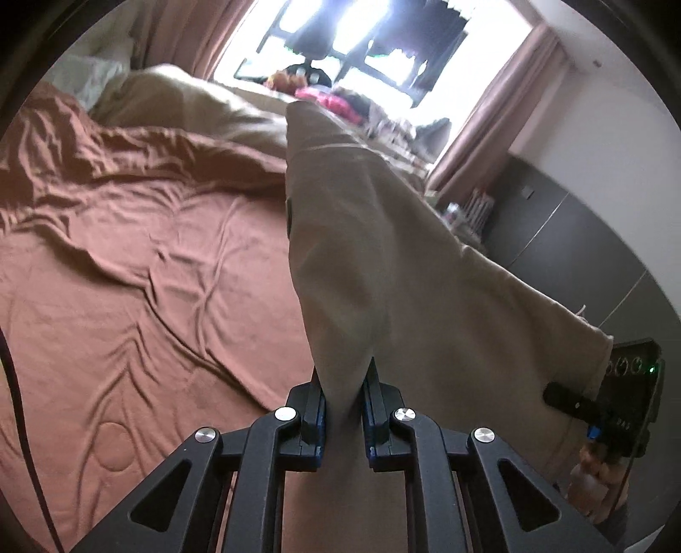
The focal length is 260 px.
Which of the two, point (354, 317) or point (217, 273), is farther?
point (217, 273)

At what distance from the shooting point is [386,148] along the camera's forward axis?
135.7 cm

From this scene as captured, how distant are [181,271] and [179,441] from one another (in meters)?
0.25

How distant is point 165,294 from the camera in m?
0.30

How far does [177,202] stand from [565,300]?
170.3 cm

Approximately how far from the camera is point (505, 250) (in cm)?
142.5

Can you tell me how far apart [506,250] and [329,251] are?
1.71 meters

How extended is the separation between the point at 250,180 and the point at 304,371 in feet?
1.62

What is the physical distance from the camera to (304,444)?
0.07 meters

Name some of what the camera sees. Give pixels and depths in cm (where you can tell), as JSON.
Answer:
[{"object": "rust-brown bedspread", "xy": [128, 263], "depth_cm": 29.2}, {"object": "bright window", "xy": [362, 38]}]

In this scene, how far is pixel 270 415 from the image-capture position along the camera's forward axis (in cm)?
7.6

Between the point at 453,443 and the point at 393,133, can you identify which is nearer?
the point at 453,443

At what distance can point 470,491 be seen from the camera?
0.163 feet

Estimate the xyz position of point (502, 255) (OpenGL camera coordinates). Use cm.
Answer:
(103.4, 25.9, -144.7)

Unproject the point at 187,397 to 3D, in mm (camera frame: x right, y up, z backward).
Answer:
(-166, -110, -231)

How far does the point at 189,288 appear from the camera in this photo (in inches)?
12.83

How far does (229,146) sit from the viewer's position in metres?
0.56

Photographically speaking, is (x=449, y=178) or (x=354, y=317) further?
(x=449, y=178)
